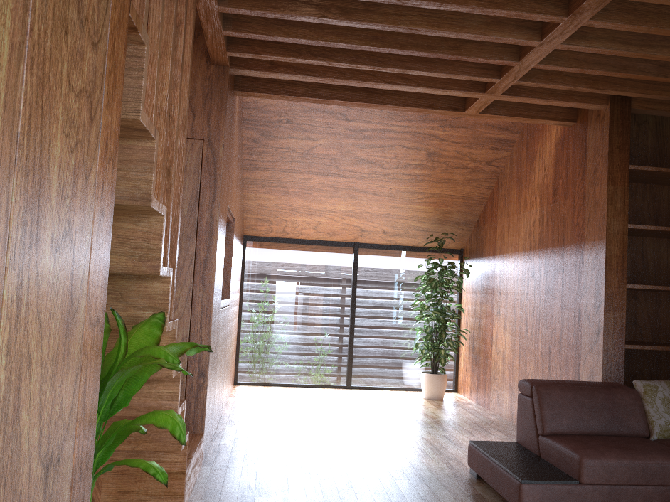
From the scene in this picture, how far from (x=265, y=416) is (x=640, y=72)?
358cm

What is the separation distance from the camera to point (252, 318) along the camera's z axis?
6.63m

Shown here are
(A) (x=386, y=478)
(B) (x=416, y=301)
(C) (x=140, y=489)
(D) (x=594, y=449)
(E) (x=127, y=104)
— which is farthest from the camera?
(B) (x=416, y=301)

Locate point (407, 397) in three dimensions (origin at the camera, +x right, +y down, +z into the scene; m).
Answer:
(0.73, 1.47, 6.31)

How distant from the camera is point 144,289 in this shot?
6.73 feet

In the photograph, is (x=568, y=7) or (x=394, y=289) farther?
(x=394, y=289)

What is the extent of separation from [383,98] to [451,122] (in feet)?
4.11

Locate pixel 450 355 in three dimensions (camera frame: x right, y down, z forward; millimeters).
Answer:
(1150, 1044, 6240)

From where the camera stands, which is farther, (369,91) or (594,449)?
(369,91)

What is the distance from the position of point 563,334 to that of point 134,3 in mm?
3698

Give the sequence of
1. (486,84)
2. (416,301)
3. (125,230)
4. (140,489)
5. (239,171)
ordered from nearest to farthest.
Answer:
(125,230)
(140,489)
(486,84)
(239,171)
(416,301)

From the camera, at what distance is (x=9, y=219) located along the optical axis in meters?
0.80

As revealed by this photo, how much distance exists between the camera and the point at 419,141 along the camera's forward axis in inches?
217

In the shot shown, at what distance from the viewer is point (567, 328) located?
171 inches

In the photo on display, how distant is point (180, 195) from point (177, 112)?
1.08ft

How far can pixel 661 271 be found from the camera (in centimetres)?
436

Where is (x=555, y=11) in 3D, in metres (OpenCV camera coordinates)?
(0.99, -1.07, 2.79)

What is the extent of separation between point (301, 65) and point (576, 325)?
97.6 inches

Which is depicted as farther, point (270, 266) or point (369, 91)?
point (270, 266)

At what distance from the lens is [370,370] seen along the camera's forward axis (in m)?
6.72

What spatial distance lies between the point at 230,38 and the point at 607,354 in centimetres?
292

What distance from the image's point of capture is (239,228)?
576 centimetres

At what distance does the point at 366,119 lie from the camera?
17.4 ft
